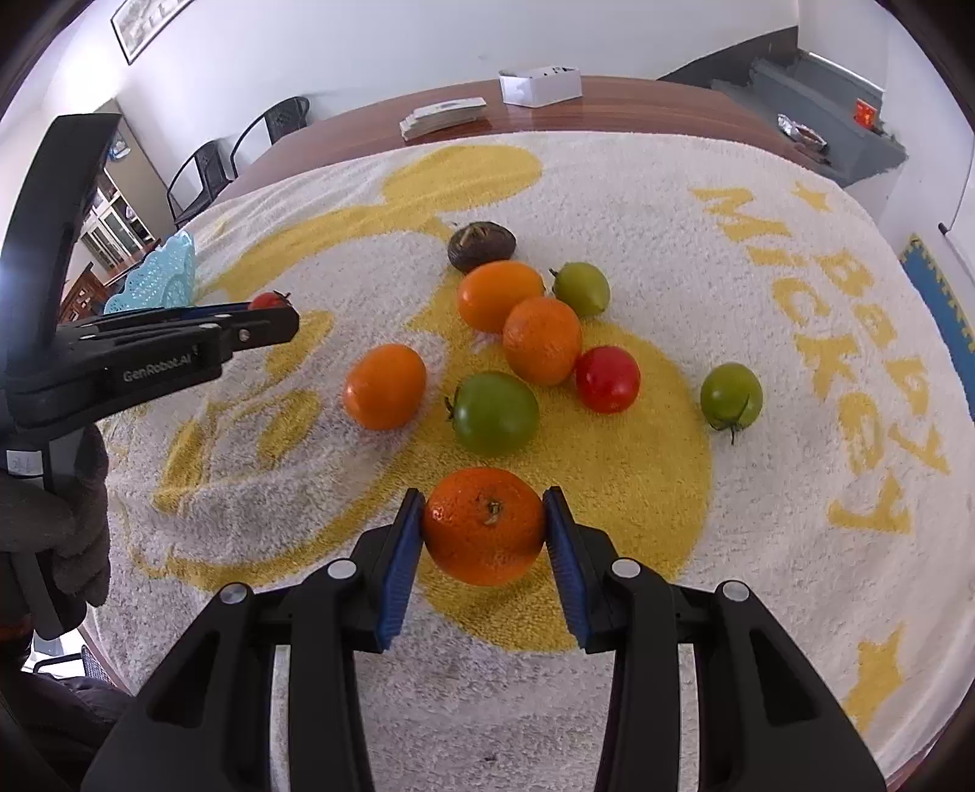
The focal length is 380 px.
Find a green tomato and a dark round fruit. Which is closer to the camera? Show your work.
Green tomato: at (492, 410), depth: about 14.2 cm
Dark round fruit: at (479, 243), depth: about 20.4 cm
Depths: 14.2 < 20.4
Closer to the camera: green tomato
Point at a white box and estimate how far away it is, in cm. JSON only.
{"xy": [543, 86], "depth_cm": 37.1}
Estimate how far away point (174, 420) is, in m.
0.214
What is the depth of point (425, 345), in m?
0.198
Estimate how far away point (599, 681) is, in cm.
10.6
